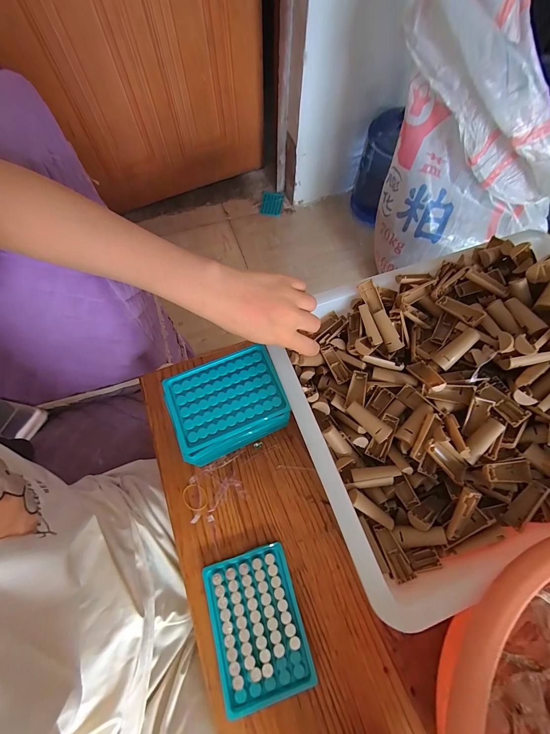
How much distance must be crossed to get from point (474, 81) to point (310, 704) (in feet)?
3.649

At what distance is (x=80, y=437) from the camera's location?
483 mm

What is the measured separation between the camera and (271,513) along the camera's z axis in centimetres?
37.5

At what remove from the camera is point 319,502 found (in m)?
0.382

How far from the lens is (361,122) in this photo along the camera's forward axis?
131.8 cm

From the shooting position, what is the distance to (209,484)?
1.271ft

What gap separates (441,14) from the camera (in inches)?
26.33

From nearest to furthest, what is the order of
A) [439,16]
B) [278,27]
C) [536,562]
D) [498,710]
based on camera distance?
1. [536,562]
2. [498,710]
3. [439,16]
4. [278,27]

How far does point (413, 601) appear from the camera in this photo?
0.800 ft

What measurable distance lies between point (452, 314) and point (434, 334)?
0.097 feet

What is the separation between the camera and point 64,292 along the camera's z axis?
1.120 feet

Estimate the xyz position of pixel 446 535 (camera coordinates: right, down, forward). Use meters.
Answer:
(0.163, 0.160, 0.281)

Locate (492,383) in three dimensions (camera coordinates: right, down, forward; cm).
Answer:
(23.7, 1.8, 32.3)

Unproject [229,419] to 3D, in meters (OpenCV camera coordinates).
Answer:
(-0.053, 0.061, 0.344)

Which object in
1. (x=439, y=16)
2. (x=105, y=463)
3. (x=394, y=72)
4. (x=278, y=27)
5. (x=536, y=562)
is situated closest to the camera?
(x=536, y=562)

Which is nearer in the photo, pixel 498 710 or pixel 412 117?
pixel 498 710

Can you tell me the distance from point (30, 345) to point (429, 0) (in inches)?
43.56

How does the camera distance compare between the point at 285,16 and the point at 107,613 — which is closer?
the point at 107,613

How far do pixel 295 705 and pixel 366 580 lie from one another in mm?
180

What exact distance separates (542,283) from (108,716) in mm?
610

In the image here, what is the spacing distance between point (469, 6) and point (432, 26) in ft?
0.498

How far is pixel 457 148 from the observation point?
0.815 metres
